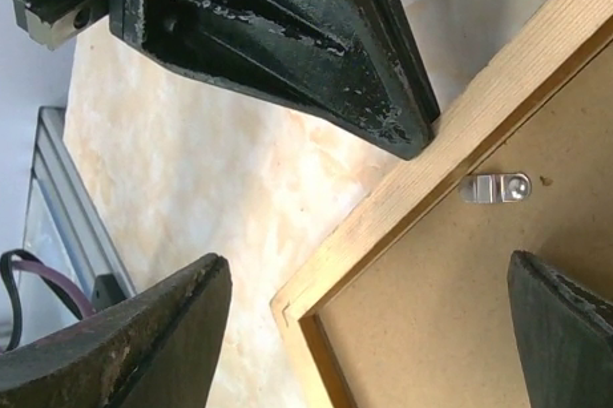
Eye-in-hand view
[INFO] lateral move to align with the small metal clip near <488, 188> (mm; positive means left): -32
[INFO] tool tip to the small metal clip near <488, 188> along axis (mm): 20
